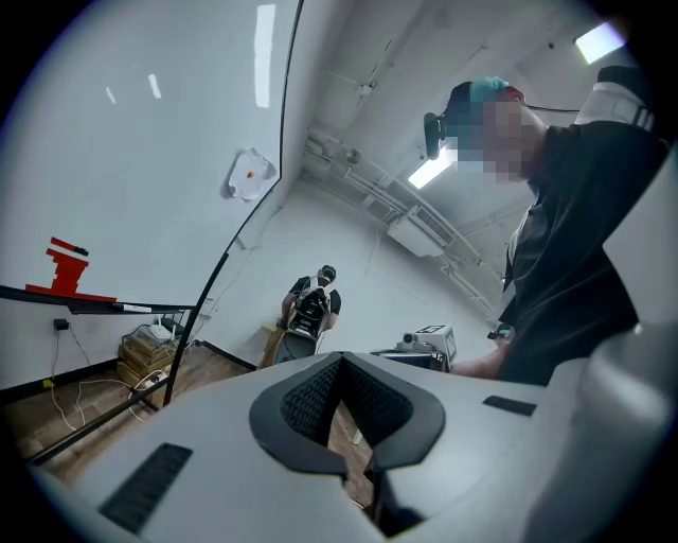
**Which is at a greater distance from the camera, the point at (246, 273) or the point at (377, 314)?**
The point at (377, 314).

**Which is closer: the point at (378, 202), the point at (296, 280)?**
The point at (296, 280).

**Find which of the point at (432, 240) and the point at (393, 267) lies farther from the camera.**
The point at (393, 267).

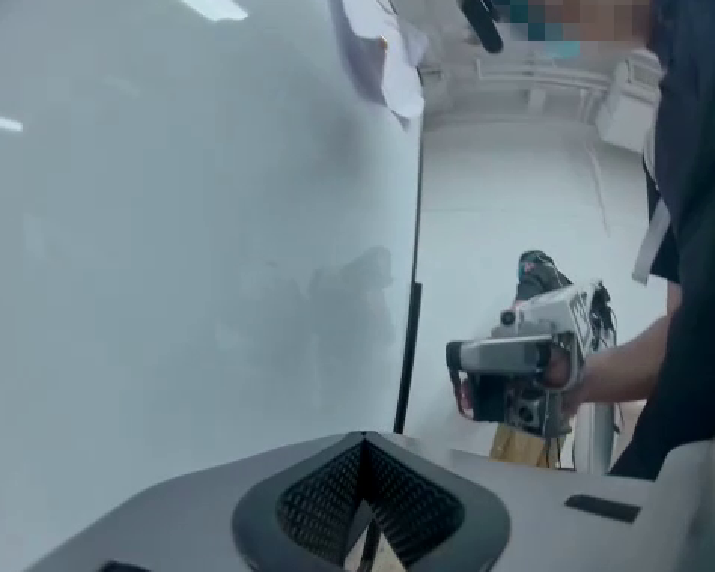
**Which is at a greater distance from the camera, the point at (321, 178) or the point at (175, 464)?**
The point at (321, 178).

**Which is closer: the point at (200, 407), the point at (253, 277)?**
The point at (200, 407).

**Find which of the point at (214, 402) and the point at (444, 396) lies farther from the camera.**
The point at (444, 396).

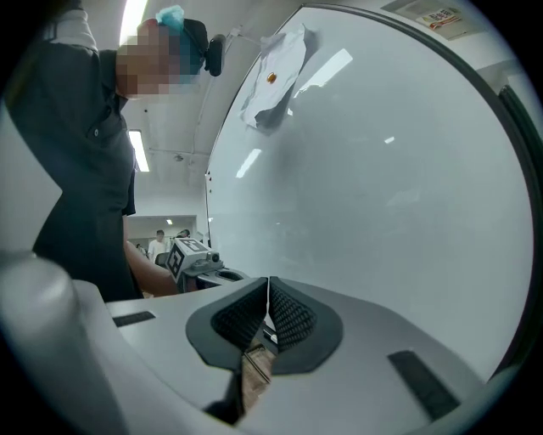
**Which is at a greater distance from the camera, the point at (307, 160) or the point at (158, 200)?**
The point at (158, 200).

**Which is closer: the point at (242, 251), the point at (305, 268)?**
The point at (305, 268).

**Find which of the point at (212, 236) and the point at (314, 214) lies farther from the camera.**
The point at (212, 236).

